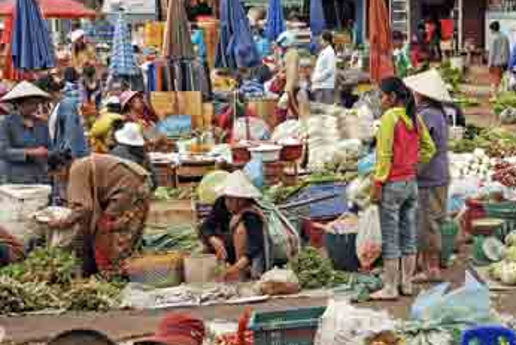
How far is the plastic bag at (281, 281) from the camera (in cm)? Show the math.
Edges: (256, 283), (299, 279)
Physical size ≈ 34.8 cm
Size in the image = √((299 − 256)² + (283 − 279)²) = 43 px
Focal length ≈ 1170 px
Distance = focal length × physical size ÷ size in the image = 1170 × 34.8 ÷ 43 = 946.9 cm
